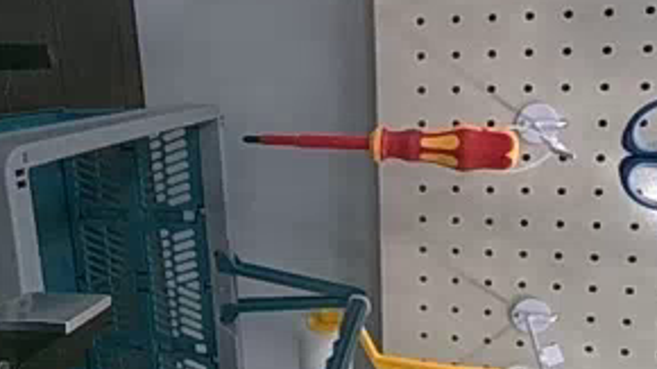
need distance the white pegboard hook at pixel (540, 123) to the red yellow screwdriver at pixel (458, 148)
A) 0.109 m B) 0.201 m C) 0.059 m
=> A
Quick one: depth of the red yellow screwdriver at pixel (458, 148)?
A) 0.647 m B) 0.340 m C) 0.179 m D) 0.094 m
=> B
